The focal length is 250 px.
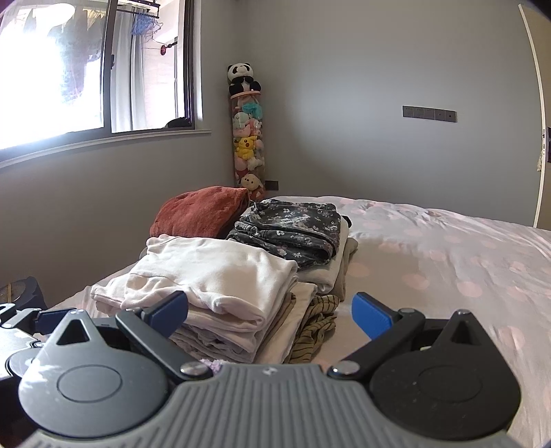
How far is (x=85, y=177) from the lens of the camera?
1.121 meters

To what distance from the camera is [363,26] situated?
1.488m

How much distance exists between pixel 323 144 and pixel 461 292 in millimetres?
1754

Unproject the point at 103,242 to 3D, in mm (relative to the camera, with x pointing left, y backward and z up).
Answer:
(976, -1281, -60)

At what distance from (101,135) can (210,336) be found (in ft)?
4.893

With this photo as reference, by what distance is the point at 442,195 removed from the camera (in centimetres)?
163.5

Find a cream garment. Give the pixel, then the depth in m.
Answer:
(214, 272), 0.348 m

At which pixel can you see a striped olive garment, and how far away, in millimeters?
[317,327], 386 millimeters

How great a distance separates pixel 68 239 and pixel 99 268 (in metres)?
0.273

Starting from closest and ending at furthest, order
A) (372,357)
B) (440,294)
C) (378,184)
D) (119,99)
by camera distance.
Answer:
(372,357) → (440,294) → (378,184) → (119,99)

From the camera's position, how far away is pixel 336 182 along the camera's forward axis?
2053mm

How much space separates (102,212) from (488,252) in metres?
1.806

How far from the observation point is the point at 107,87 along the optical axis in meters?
1.177

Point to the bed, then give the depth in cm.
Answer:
(448, 255), 64.5 cm

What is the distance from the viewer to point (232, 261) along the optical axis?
1.308ft

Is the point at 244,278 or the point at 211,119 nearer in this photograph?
the point at 244,278

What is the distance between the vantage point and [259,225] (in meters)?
0.563

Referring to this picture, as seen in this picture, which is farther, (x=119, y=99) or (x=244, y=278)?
(x=119, y=99)

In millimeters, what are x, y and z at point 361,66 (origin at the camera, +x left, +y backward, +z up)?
(-705, -1637, 1297)

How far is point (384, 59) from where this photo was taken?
1.530 meters
